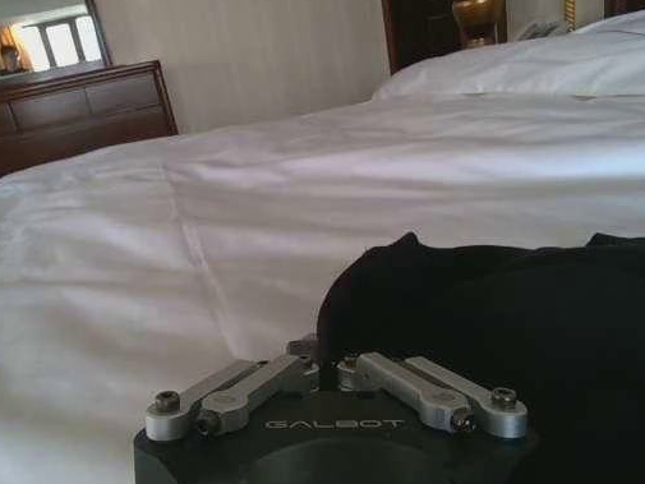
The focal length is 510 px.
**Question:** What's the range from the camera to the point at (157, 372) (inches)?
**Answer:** 10.4 in

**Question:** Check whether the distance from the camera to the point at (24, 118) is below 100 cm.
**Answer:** nope

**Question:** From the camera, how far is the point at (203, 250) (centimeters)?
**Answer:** 44.0 cm

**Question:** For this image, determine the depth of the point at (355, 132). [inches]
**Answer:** 32.9 in

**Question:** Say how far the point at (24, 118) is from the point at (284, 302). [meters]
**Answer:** 2.608 m

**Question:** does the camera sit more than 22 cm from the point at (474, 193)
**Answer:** yep

